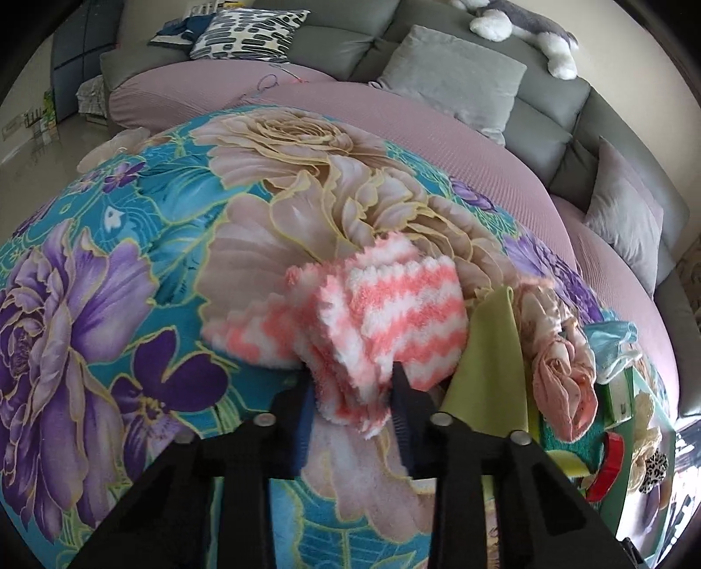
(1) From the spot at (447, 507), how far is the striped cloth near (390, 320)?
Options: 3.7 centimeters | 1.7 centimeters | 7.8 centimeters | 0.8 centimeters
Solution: 7.8 centimeters
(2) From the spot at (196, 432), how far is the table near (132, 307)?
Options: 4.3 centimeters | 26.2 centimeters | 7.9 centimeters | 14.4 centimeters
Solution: 7.9 centimeters
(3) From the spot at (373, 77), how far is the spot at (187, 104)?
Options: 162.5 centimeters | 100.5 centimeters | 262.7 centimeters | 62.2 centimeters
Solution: 62.2 centimeters
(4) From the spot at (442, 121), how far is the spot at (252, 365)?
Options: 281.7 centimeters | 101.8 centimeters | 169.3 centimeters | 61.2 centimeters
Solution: 61.2 centimeters
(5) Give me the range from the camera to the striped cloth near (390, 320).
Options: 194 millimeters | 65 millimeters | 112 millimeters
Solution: 112 millimeters
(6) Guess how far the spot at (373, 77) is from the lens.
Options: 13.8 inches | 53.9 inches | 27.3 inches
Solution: 27.3 inches
